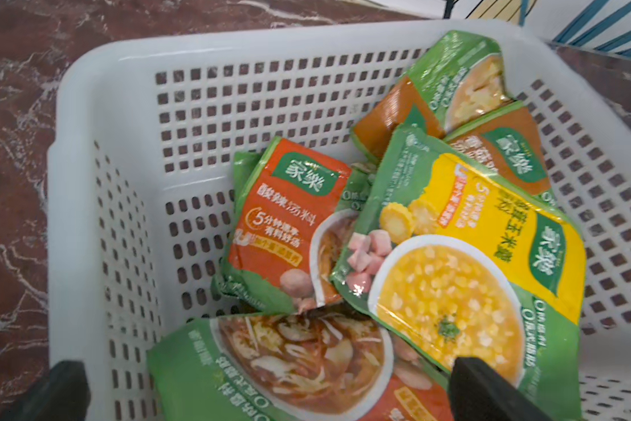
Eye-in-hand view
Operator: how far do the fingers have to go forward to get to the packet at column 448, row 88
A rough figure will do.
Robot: Roughly 0.21 m ahead of the tips.
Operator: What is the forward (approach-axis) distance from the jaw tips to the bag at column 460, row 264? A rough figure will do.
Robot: Roughly 0.13 m ahead of the tips.
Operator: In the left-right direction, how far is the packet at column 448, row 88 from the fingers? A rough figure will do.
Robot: For the packet at column 448, row 88: 0.14 m right.
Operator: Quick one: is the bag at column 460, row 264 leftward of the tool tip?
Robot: No.
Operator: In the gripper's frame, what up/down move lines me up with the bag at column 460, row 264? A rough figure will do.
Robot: Move the gripper 0.08 m down.
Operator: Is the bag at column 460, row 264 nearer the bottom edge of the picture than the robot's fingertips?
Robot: No.
